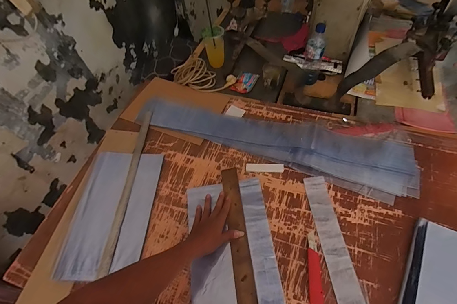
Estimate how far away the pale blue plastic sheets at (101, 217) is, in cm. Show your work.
Opposite edges: (130, 154), (90, 281)
Physical size ~ 38.2 cm
Size in pixels = sqrt((130 - 90)**2 + (281 - 154)**2) = 133 px
Focal length ~ 260 px
Depth = focal length * physical size / size in pixels = 260 * 38.2 / 133 = 74.7 cm
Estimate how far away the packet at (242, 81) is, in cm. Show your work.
Opposite edges: (229, 88), (259, 75)
Physical size ~ 13.0 cm
Size in pixels = sqrt((259 - 229)**2 + (88 - 75)**2) = 33 px
Depth = focal length * physical size / size in pixels = 260 * 13.0 / 33 = 102.4 cm
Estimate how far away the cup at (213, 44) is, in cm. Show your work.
Opposite edges: (213, 25), (214, 68)
Physical size ~ 17.3 cm
Size in pixels = sqrt((214 - 213)**2 + (68 - 25)**2) = 43 px
Depth = focal length * physical size / size in pixels = 260 * 17.3 / 43 = 104.6 cm
